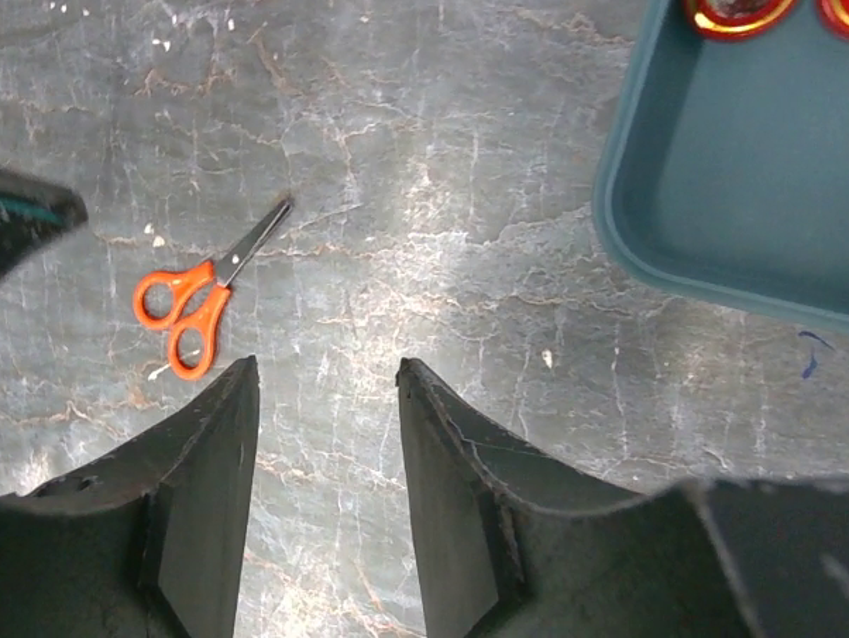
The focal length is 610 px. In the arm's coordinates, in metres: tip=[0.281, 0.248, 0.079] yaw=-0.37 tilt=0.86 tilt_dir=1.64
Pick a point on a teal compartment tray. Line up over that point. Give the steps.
Teal compartment tray: pixel (766, 185)
Going straight down, the gripper lands at: (418, 325)
Gap right in the image ≈ 0.097 m
Gap up in the image ≈ 0.046 m
Image right, in the arm's axes = (cos(yaw), sin(yaw)) = (cos(-0.37), sin(-0.37)) = (0.932, -0.362)
Image up, in the arm's axes = (-sin(yaw), cos(yaw)) = (0.362, 0.932)
Move = gap right · image right + gap up · image up = 0.097 · (0.932, -0.362) + 0.046 · (0.362, 0.932) = (0.107, 0.008) m
Goal = tip + move = (0.281, 0.248) + (0.107, 0.008) = (0.388, 0.256) m
Length of the move = √(0.107² + 0.008²) = 0.107 m
Lined up to begin with (within 0.02 m)? 0.107 ≥ 0.02, so no
